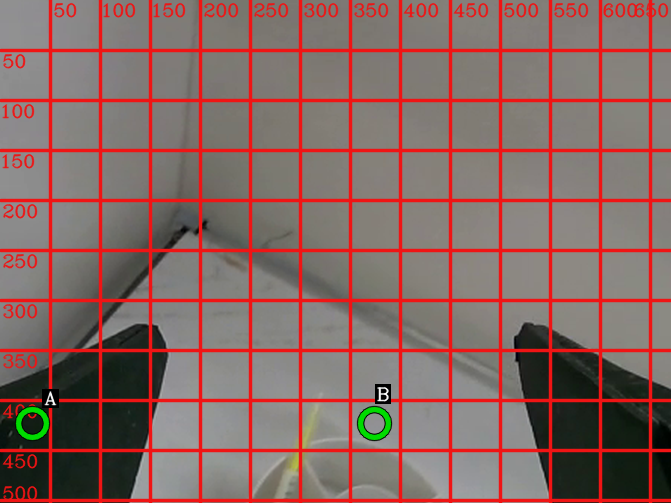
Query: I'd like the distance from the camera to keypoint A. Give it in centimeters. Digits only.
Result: 9.2
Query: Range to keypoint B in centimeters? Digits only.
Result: 52.6
